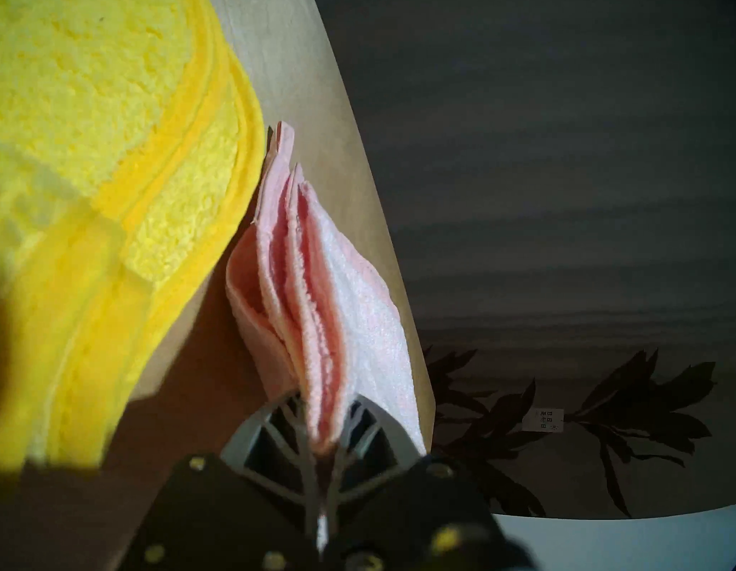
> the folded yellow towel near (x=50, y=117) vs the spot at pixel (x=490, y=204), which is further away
the spot at pixel (x=490, y=204)
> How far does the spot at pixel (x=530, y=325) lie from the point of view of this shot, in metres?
approximately 1.174 metres
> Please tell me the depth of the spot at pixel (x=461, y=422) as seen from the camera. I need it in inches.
approximately 45.4 inches
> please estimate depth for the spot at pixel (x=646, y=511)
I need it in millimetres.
approximately 883 millimetres
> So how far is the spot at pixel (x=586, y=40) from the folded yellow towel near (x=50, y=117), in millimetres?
approximately 900 millimetres
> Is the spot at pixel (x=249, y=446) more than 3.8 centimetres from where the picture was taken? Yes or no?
yes
